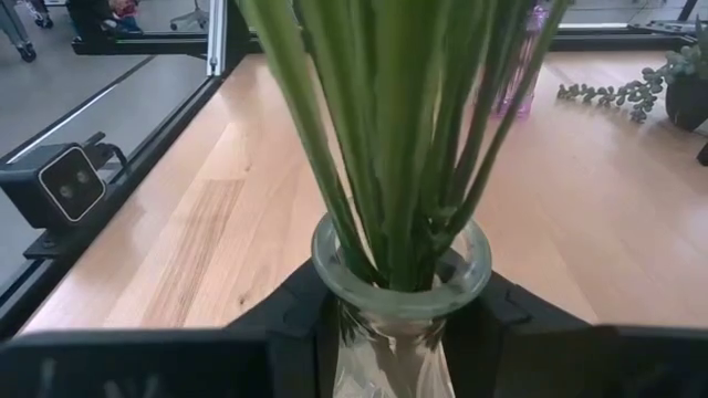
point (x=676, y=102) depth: 14.3in
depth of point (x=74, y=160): 9.8in
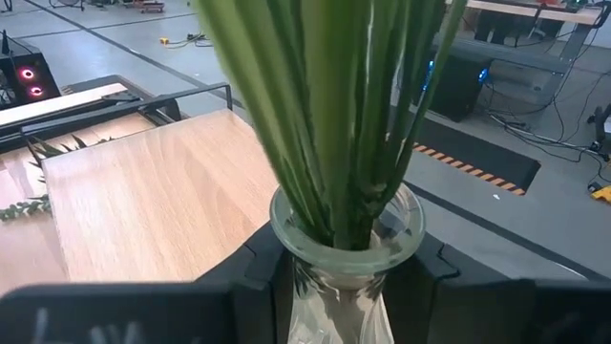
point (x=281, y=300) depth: 2.8in
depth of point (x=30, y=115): 24.7in
